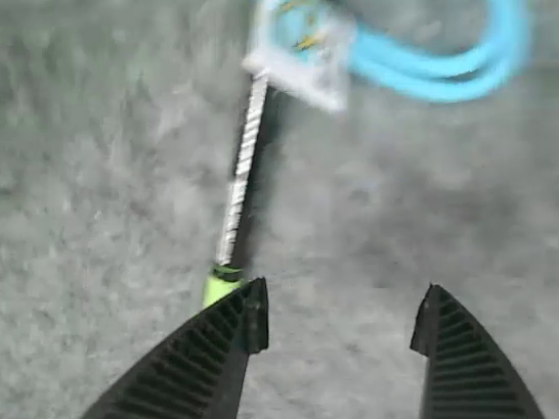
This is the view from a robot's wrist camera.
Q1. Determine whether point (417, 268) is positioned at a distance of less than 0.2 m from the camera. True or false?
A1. true

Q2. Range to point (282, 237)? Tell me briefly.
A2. Looking through the camera, point (282, 237) is about 0.16 m away.

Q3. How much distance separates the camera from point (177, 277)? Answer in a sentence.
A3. From where the picture was taken, point (177, 277) is about 0.17 m away.

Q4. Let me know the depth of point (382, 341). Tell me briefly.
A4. The camera's distance to point (382, 341) comes out to 0.17 m.

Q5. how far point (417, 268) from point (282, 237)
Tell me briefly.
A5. The straight-line distance between point (417, 268) and point (282, 237) is 0.05 m.

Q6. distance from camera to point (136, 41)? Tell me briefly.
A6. The z-distance from the camera to point (136, 41) is 0.15 m.

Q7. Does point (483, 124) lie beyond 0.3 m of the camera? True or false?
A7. false

